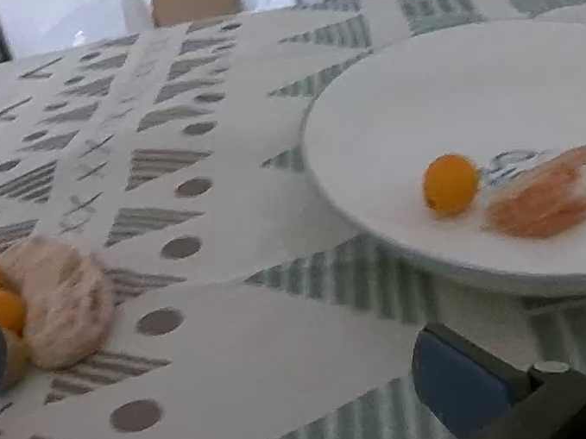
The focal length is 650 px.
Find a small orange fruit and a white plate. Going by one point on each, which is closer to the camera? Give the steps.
Small orange fruit: pixel (453, 181), depth ≈ 24.1 cm
White plate: pixel (482, 91), depth ≈ 31.2 cm
Comparison: 24.1 < 31.2
Closer to the camera: small orange fruit
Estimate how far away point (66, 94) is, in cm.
49.5
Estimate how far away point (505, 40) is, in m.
0.319
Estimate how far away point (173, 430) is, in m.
0.206
